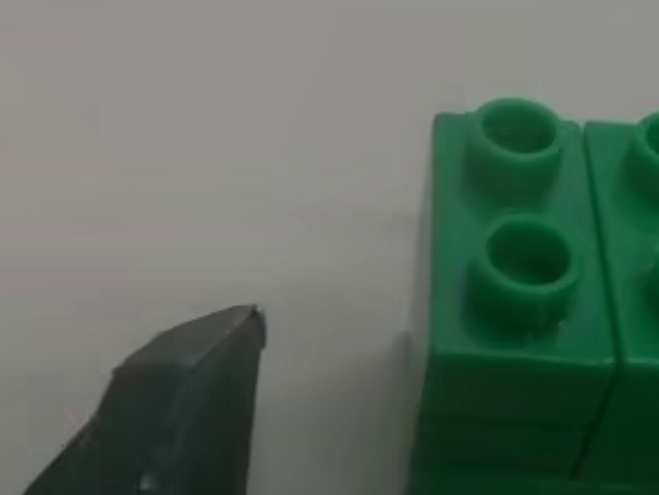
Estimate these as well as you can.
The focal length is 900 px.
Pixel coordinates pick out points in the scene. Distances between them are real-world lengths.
(1) From the spot at (x=299, y=354), how far is the spot at (x=548, y=336)? Reply in plain English.
Solution: Roughly 46 mm.
(2) Kindly provide the distance between the spot at (x=147, y=375) and the spot at (x=395, y=393). Reply in plain English.
Solution: Around 38 mm.
(3) What's the camera's distance to the spot at (x=210, y=377)? Reply in plain English.
Solution: 82 mm from the camera.
(4) What is the depth value of the spot at (x=147, y=375)? Reply in plain English.
Solution: Its depth is about 78 mm.
